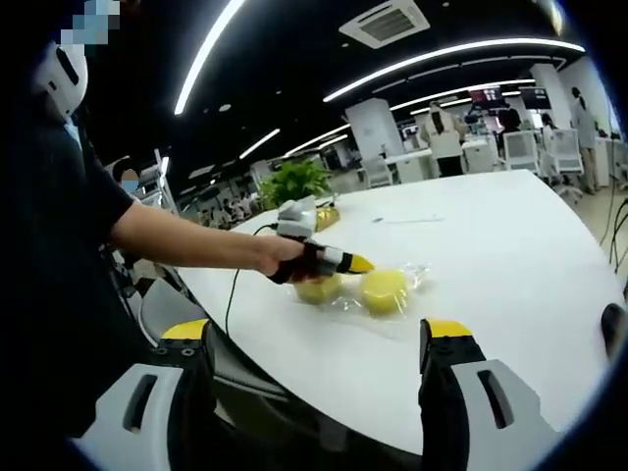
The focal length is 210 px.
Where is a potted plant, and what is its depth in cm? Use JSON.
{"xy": [299, 181], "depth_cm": 96.5}
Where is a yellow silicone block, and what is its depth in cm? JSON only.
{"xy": [385, 287], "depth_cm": 30.9}
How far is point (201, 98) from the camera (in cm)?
256.9
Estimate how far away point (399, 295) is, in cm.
29.1
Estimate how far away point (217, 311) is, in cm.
49.1
